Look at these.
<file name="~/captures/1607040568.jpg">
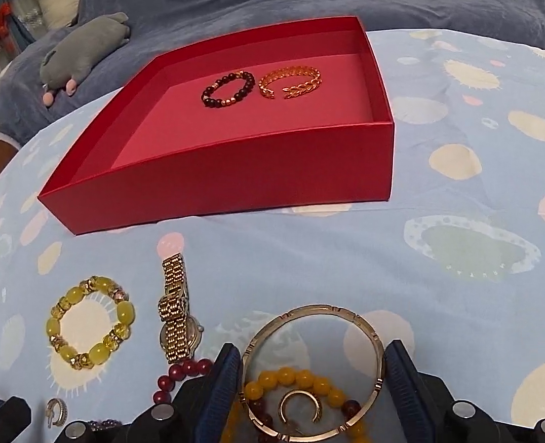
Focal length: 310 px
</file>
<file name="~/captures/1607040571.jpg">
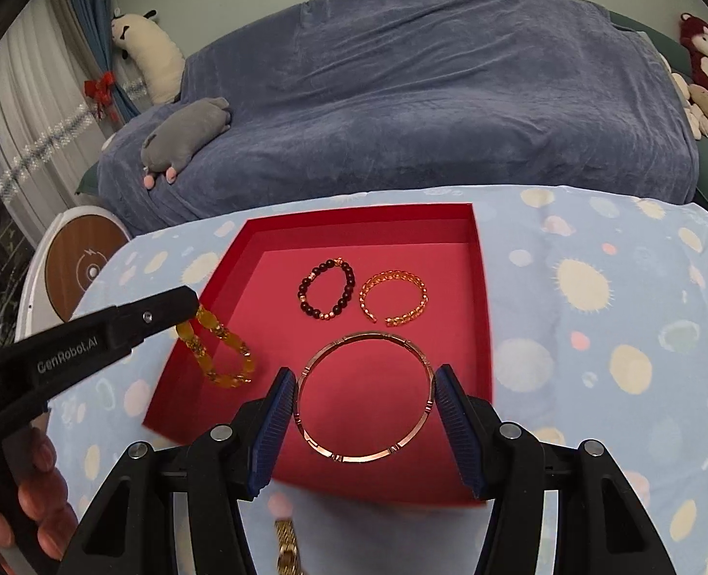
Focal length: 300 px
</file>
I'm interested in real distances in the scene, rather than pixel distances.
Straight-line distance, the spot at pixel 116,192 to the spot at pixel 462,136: 49.6 inches.
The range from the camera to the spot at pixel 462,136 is 25.8 inches.
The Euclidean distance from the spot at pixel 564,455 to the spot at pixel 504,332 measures 6.4 inches.
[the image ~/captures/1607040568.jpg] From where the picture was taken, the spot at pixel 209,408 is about 3.1 inches away.
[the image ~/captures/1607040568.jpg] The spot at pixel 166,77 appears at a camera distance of 14.1 inches.
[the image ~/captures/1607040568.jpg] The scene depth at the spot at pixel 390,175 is 5.8 inches.
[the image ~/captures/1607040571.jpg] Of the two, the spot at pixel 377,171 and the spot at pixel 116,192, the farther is the spot at pixel 116,192.
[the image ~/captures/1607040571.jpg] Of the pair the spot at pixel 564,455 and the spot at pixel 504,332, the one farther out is the spot at pixel 504,332.
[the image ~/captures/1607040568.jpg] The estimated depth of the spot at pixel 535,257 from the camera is 4.6 inches.
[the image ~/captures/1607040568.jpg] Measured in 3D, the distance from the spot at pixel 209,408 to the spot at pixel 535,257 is 6.4 inches.
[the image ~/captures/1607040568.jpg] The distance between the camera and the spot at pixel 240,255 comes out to 6.4 inches.
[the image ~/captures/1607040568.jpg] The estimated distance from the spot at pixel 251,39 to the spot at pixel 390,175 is 10.4 inches.
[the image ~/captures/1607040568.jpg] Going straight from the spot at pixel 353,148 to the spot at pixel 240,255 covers 3.1 inches.
